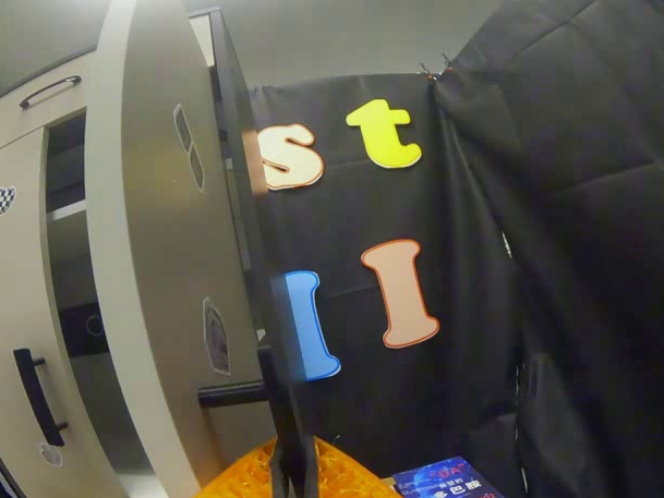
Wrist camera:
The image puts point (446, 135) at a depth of 37.9 inches.
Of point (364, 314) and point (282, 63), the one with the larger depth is point (282, 63).
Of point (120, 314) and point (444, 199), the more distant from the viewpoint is point (444, 199).
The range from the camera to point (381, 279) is 33.4 inches.
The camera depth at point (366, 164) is 35.8 inches.
